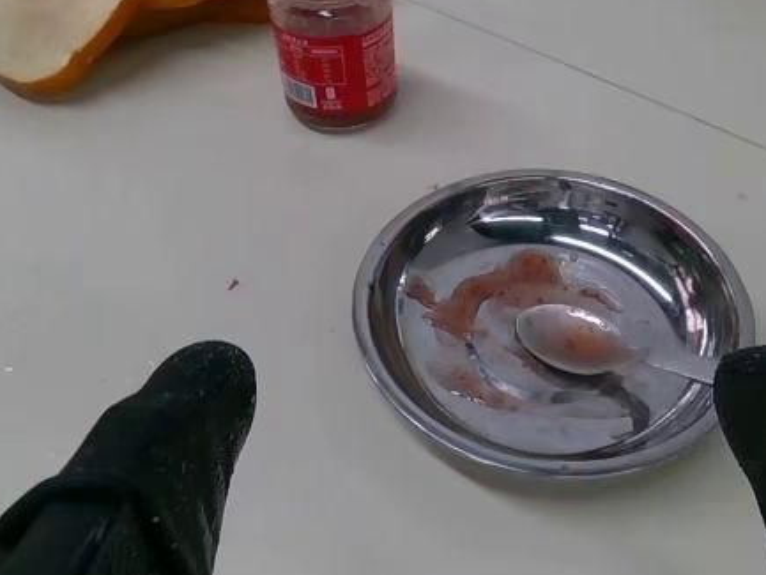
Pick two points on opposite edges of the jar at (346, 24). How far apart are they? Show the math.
Physical size ~ 5.8 cm
Edges: (274, 37), (392, 16)
Apparent size = sqrt((392 - 274)**2 + (37 - 16)**2) = 120 px
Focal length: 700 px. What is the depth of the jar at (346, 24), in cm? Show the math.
Depth = focal length * physical size / apparent size = 700 * 5.8 / 120 = 33.8 cm
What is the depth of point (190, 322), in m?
0.277
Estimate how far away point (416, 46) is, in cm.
40.4
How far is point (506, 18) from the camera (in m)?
0.423
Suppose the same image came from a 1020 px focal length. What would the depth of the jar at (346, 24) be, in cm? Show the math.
Depth = focal length * physical size / apparent size = 1020 * 5.8 / 120 = 49.3 cm
